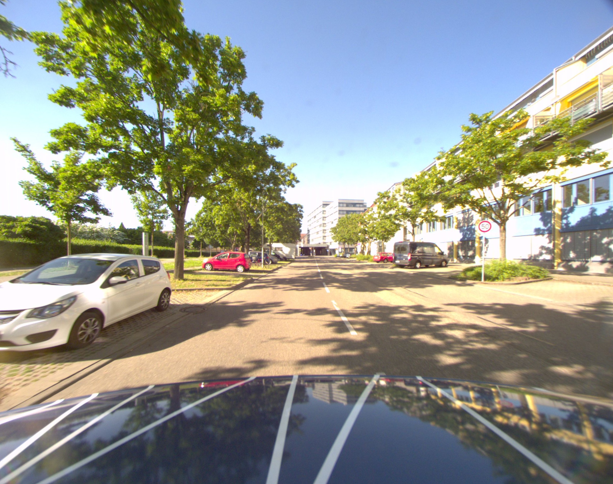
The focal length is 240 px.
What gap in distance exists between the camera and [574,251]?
16.7 metres

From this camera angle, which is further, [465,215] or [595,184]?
[465,215]

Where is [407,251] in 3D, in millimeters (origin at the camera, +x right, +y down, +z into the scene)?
(8792, 886, 21335)

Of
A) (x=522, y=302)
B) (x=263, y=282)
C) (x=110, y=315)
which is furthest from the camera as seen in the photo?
(x=263, y=282)

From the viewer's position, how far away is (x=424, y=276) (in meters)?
16.3

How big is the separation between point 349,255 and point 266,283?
167 feet

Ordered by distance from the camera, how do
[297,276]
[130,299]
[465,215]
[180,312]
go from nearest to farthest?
[130,299], [180,312], [297,276], [465,215]

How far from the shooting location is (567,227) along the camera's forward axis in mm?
17304

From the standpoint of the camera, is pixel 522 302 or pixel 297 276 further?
pixel 297 276

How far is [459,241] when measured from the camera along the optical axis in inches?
1161

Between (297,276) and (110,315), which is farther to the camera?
(297,276)

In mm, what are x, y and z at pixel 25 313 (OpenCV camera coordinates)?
(-3932, 1001, 3134)

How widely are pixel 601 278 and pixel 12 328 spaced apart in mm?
21539

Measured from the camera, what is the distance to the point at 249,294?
9.48m

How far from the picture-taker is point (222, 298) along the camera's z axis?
28.0 feet

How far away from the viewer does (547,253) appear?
18510 millimetres

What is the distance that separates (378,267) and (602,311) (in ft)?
59.2

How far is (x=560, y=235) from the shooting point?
1766 centimetres

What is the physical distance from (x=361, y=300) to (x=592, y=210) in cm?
1801

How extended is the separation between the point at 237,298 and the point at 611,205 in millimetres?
21536

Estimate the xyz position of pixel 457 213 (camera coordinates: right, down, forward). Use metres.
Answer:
(17.94, -3.28, 29.79)

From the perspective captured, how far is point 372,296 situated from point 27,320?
8723mm

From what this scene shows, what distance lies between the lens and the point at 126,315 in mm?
4620
